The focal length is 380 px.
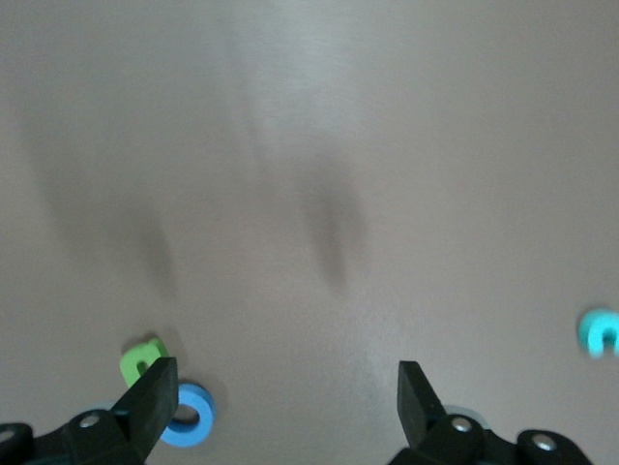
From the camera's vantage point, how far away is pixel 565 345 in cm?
21.9

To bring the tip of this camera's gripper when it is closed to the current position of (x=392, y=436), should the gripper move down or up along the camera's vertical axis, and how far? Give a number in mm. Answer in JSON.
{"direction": "down", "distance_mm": 55}

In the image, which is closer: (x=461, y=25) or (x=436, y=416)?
(x=436, y=416)

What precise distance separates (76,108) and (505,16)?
0.232m

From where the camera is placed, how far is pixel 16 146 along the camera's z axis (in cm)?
19.3

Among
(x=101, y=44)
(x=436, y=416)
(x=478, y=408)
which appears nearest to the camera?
(x=436, y=416)

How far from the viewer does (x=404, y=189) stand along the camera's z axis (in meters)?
0.206

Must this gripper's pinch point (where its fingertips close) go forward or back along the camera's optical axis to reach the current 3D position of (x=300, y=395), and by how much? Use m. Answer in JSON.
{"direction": "forward", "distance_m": 0.050}

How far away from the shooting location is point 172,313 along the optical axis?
0.206 metres

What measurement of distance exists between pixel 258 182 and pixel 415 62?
106mm

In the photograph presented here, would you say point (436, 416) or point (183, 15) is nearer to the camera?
point (436, 416)

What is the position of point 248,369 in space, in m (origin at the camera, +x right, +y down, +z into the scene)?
(-0.036, 0.075, 0.211)

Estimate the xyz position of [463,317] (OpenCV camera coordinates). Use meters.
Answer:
(0.087, 0.046, 0.214)

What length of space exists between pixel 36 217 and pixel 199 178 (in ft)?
0.292

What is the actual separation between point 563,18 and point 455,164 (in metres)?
0.096

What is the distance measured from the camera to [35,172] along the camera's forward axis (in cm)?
19.5

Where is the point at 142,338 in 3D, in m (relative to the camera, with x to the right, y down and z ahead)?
(-0.094, 0.056, 0.207)

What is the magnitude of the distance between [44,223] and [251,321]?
0.400ft

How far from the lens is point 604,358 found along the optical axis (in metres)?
0.221

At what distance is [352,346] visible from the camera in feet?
0.699

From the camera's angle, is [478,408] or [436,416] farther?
[478,408]

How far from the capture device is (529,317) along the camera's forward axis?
0.216 meters

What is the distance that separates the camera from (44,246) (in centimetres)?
19.9

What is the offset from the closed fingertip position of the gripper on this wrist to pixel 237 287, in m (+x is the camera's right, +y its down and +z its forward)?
(-0.031, -0.034, 0.042)

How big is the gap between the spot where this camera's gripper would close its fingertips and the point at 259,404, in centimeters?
6.3

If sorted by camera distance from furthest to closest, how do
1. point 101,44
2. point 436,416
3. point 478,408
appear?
1. point 478,408
2. point 101,44
3. point 436,416

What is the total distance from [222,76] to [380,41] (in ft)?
0.280
